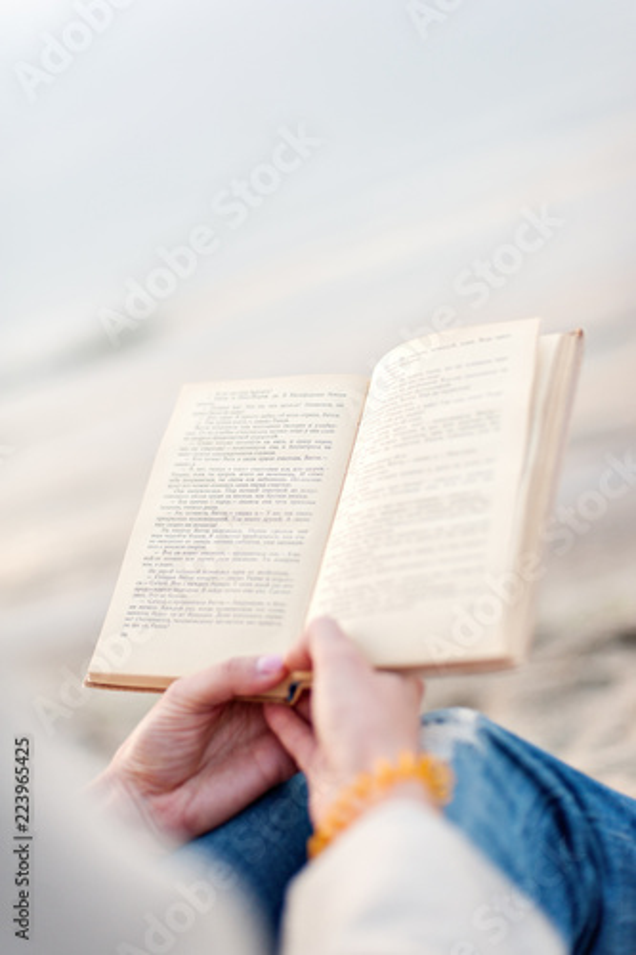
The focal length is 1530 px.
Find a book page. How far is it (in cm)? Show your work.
Pixel: (432, 497)
Opposite edges: (390, 661), (478, 329)
Apparent size = sqrt((478 - 390)**2 + (661 - 329)**2) = 343 px
True size ~ 17.1 cm
Depth = focal length * true size / apparent size = 1530 * 17.1 / 343 = 76.3 cm
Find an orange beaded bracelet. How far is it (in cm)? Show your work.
Pixel: (377, 789)
Opposite edges: (308, 843), (444, 763)
Apparent size = sqrt((444 - 308)**2 + (843 - 763)**2) = 158 px
True size ~ 6.6 cm
Depth = focal length * true size / apparent size = 1530 * 6.6 / 158 = 63.9 cm
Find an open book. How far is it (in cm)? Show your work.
Pixel: (350, 510)
Opposite edges: (106, 621), (568, 415)
Apparent size = sqrt((568 - 106)**2 + (621 - 415)**2) = 506 px
True size ~ 26.5 cm
Depth = focal length * true size / apparent size = 1530 * 26.5 / 506 = 80.1 cm
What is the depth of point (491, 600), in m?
0.703
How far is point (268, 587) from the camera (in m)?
0.808
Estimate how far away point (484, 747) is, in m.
0.727
